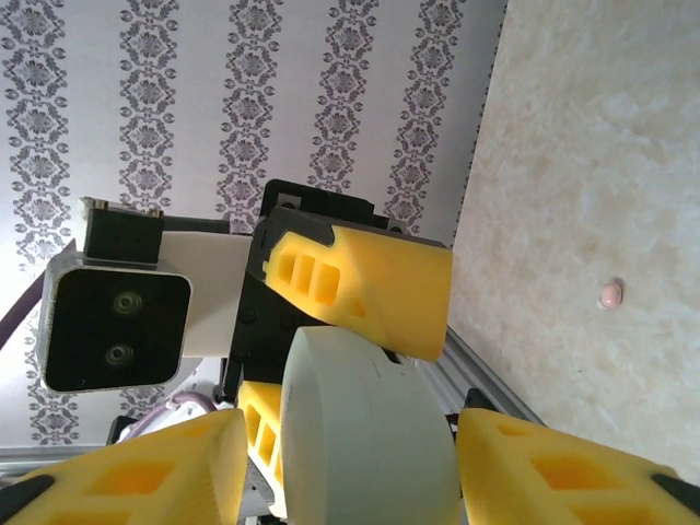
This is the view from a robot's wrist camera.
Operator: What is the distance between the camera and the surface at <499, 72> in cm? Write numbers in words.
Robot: sixty centimetres
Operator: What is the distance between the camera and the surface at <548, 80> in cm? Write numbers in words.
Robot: fifty centimetres
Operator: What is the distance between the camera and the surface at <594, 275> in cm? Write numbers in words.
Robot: forty-one centimetres
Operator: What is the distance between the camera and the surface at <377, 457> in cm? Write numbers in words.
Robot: eight centimetres
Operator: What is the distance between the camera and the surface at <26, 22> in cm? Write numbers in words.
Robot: fifty-four centimetres
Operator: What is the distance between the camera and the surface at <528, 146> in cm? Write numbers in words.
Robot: fifty-three centimetres
